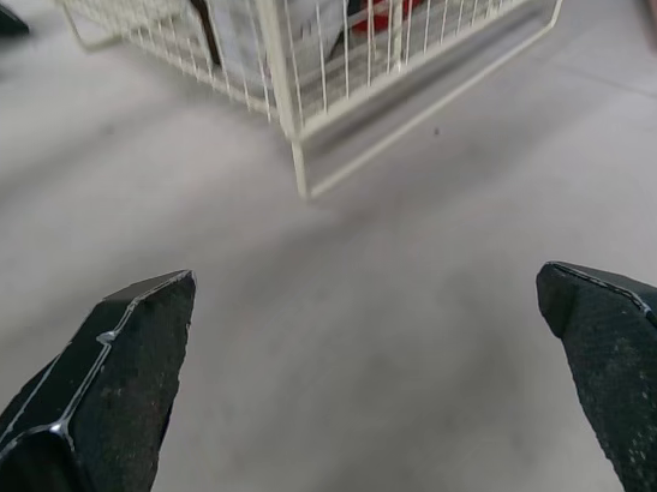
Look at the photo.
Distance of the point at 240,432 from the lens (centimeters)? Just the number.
12.9
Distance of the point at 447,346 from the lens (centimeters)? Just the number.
13.8
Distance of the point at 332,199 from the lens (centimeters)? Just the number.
19.4
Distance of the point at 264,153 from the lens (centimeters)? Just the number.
22.0
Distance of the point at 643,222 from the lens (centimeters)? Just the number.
16.7
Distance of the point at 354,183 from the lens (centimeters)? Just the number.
19.9
